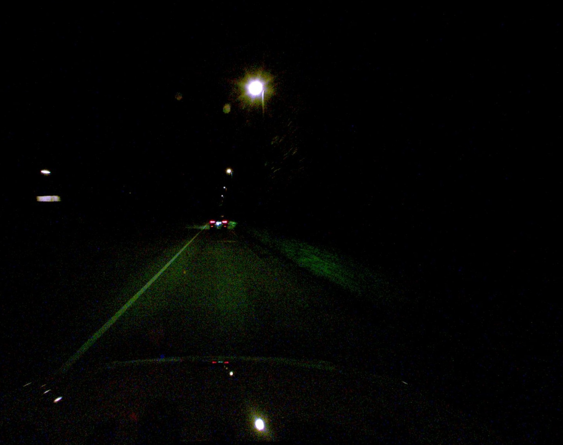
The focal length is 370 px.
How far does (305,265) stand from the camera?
9936mm

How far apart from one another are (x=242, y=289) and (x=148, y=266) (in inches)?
181

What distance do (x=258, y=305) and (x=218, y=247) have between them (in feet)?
39.1

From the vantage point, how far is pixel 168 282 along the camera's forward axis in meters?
8.44

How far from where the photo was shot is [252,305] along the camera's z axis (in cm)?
647

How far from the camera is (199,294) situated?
7.20 meters

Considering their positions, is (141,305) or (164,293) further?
(164,293)

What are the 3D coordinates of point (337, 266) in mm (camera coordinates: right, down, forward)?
(1108, 875, 7889)

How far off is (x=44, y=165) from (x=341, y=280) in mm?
51339

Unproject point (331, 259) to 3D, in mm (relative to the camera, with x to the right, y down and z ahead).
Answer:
(1062, 785, 8436)

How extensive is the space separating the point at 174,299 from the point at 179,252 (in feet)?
29.6

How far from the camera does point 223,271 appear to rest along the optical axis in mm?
10397

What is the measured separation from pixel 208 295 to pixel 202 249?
33.1 ft

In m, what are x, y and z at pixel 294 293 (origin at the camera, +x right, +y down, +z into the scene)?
(0.25, 1.37, 7.50)

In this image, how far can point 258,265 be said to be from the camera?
11.5m

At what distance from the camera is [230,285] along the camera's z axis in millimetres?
8207

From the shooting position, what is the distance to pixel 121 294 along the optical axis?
278 inches

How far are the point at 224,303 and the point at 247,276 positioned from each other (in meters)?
3.03

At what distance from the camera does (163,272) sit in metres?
10.0
